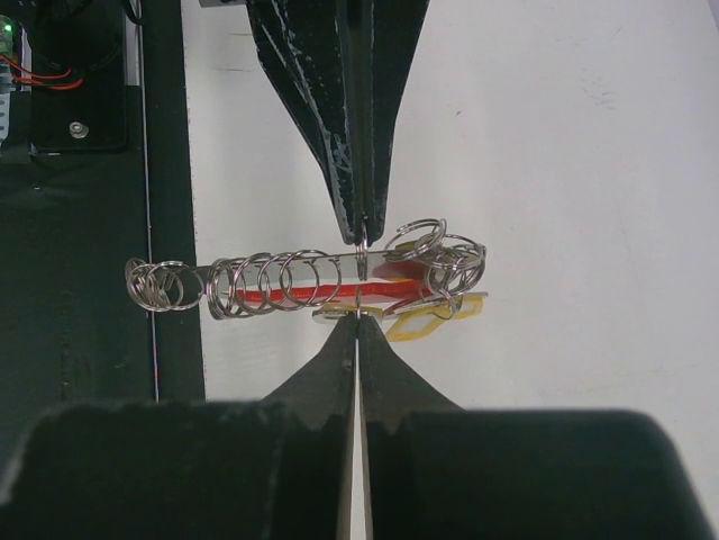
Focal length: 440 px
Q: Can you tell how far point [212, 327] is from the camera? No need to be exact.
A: 35 cm
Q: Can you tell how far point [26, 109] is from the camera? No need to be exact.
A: 35 cm
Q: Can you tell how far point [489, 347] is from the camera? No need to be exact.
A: 41 cm
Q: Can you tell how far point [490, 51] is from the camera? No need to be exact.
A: 49 cm
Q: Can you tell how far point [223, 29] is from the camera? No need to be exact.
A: 42 cm
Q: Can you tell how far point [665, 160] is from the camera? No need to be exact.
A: 52 cm
